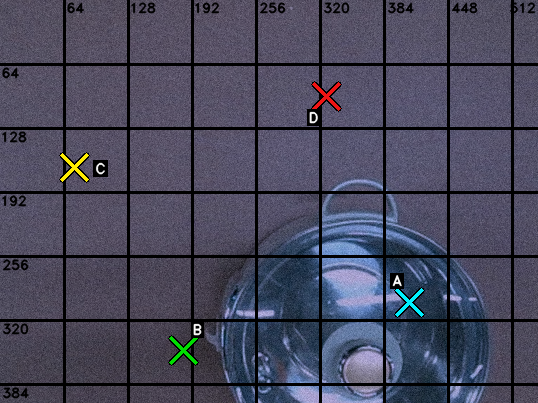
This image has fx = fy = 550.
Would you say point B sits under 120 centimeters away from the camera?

Yes.

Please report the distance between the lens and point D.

61.6 centimeters.

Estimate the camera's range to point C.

61.9 centimeters.

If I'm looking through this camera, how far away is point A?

57.1 centimeters.

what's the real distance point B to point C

24.2 centimeters.

